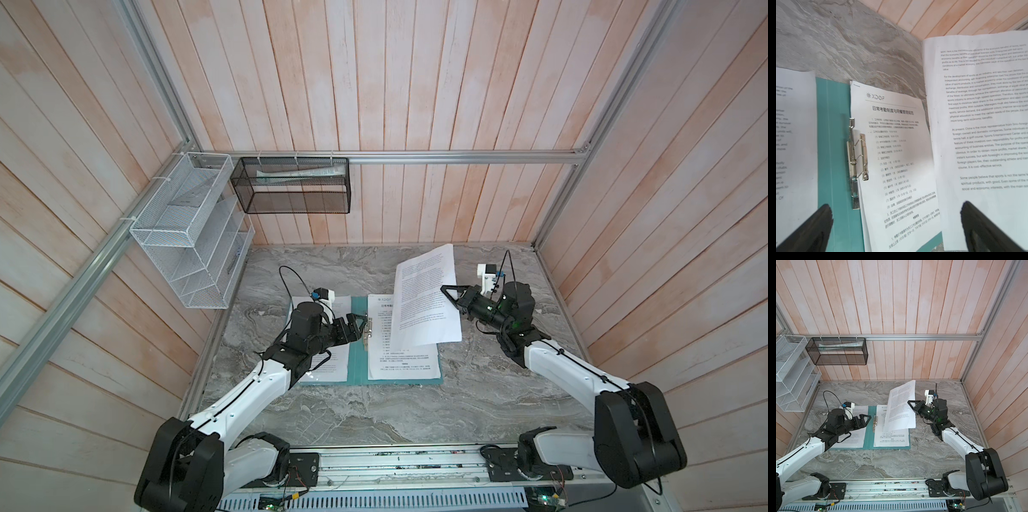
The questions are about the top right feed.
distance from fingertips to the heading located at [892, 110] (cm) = 24
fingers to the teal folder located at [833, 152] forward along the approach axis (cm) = 12
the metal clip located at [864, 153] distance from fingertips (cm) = 14
